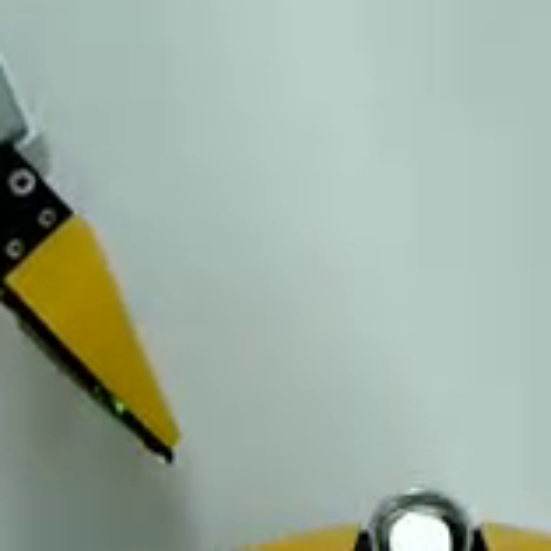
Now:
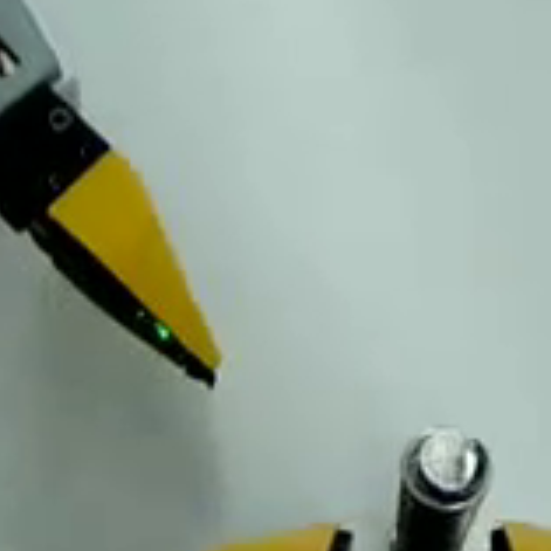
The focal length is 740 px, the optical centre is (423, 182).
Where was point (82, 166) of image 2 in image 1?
[42, 234]
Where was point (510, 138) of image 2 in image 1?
[517, 173]
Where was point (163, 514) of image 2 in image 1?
out of view
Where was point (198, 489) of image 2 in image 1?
[176, 542]
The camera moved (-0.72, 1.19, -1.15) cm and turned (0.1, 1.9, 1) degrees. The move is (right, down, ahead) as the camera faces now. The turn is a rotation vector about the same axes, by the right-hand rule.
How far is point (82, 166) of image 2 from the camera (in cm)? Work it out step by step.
In image 1: (42, 234)
Lens distortion: too large to triangulate
Estimated depth ≈ 13.4 cm
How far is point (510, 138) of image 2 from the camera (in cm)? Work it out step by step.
In image 1: (517, 173)
Lens distortion: small
With the camera's turn undone = (517, 173) rotated by (-0.1, -1.9, -1) degrees = (492, 173)
Disparity in y = 173 − 138 = 35 px
Pixels from centre = 173 − 182 = -9 px
Depth = (focal length × move down − pixels from centre × move ahead) / disparity = (740 × 1.19 − (-9) × (-1.15)) / 35 = (880.6 − 10.35) / 35 = 870.25 / 35 = 24.9 cm
